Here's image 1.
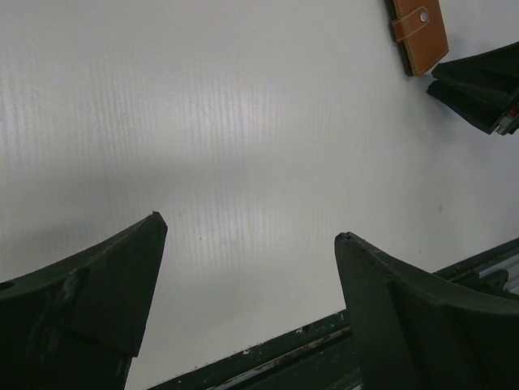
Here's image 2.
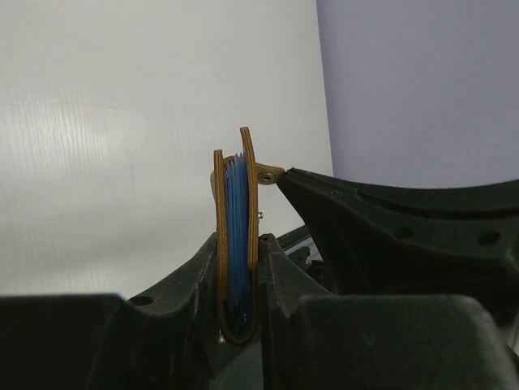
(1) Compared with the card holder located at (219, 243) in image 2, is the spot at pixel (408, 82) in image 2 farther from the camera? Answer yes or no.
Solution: Yes
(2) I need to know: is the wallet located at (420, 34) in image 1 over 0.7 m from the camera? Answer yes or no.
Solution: No
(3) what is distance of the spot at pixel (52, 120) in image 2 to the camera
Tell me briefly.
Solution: 0.311 m.
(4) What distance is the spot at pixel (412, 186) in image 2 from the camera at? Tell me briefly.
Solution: Maybe 0.726 m.
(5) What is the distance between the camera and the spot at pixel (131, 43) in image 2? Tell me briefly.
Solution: Its depth is about 0.379 m.
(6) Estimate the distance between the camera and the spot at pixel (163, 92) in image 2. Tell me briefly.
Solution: It's 0.414 m away.
